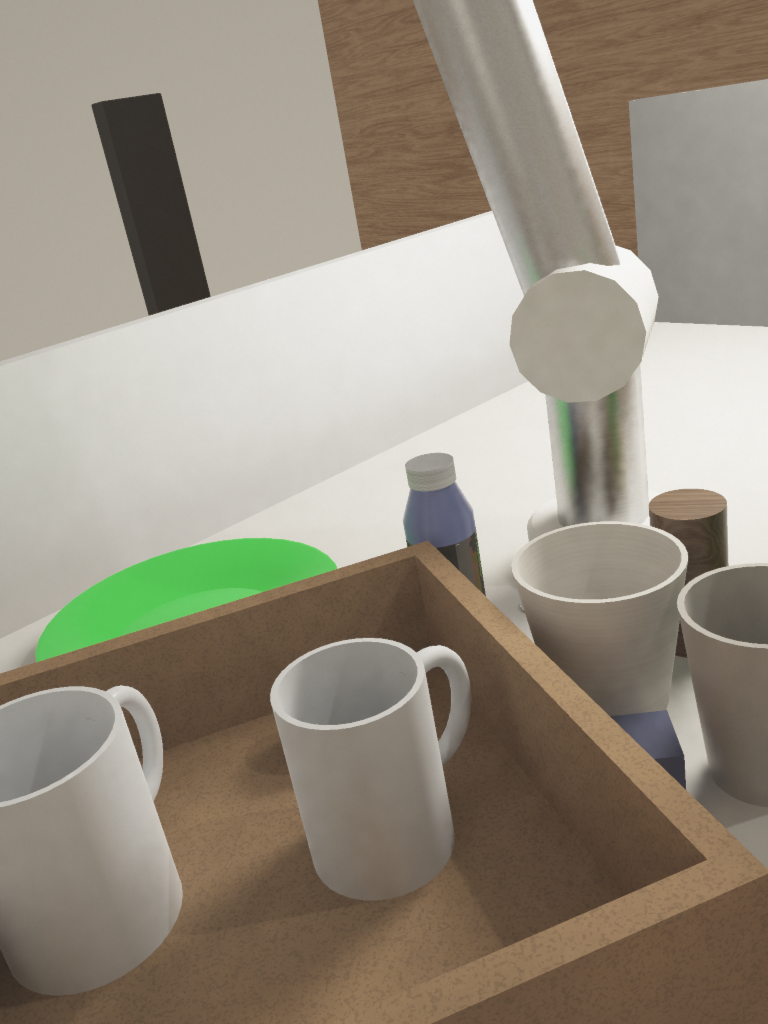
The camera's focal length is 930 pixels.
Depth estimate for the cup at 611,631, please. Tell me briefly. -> Around 0.45 meters.
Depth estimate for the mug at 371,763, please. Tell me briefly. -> Depth: 0.38 meters.
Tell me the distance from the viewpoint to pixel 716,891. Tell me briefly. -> Estimated at 0.29 meters.
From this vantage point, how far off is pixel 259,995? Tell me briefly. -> Somewhere near 0.37 meters.
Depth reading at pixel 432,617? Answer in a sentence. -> It's about 0.55 meters away.
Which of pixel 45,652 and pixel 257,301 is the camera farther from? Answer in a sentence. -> Pixel 257,301 is the more distant one.
